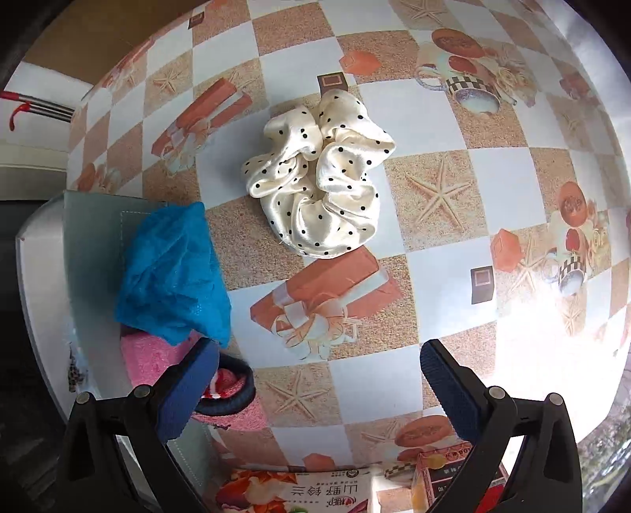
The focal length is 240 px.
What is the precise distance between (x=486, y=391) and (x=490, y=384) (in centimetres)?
13.3

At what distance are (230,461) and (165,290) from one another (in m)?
0.23

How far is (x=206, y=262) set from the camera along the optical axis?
12.3 cm

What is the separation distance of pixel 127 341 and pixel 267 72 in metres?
0.22

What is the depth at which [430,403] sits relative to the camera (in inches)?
6.25

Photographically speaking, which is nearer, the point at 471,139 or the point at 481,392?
the point at 481,392

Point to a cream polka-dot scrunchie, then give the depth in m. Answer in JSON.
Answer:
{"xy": [320, 178], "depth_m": 0.120}

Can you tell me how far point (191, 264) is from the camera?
0.370 ft

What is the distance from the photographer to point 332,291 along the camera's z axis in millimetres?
158

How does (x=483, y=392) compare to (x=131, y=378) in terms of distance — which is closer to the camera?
(x=483, y=392)

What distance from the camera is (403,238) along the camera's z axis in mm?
148

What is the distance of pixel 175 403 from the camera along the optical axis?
0.210 ft

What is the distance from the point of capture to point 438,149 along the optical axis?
0.14 m

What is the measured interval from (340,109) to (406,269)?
0.339 ft

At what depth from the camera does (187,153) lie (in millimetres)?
160

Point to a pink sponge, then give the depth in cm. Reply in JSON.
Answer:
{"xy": [146, 359], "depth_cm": 11.6}

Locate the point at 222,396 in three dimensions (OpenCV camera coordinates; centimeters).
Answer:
(-6.1, 8.1, 13.3)

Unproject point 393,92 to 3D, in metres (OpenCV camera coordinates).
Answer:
(0.054, -0.126, 0.133)
